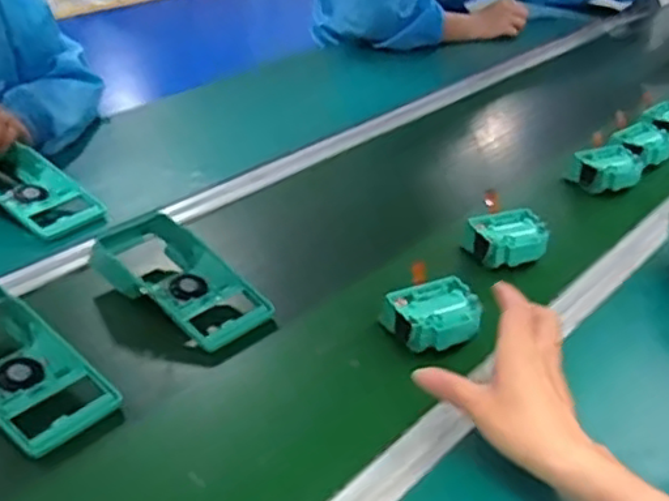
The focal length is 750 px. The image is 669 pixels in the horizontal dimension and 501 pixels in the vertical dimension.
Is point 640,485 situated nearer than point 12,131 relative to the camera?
Yes

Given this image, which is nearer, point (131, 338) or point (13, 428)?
point (13, 428)

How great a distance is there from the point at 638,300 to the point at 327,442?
13.11 inches

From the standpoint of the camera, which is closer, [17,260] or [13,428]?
[13,428]

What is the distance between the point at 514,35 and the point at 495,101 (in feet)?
1.912

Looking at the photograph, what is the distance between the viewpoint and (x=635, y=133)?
3.325 feet

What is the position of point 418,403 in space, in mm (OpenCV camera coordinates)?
(70, 127, 606)

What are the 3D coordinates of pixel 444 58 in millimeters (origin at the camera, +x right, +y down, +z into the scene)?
(228, -386, 1534)

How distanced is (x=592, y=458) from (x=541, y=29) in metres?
1.594

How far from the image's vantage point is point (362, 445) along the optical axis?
1.936 ft

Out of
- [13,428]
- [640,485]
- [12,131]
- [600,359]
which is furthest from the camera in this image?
[12,131]

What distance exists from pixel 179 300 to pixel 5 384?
6.32 inches

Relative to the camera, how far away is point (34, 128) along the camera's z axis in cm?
103.9

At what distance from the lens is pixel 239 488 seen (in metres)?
0.560

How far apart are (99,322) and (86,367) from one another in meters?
0.065

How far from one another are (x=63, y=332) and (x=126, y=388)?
3.28 inches

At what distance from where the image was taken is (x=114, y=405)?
0.622 meters

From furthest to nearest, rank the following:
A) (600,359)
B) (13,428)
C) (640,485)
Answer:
(600,359), (13,428), (640,485)

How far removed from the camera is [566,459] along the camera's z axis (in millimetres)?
457

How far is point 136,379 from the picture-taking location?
2.122ft

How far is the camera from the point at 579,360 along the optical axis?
0.674 meters

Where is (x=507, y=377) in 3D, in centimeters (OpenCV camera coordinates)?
(12.2, 8.9, 50.9)

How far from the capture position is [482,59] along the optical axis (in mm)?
1538
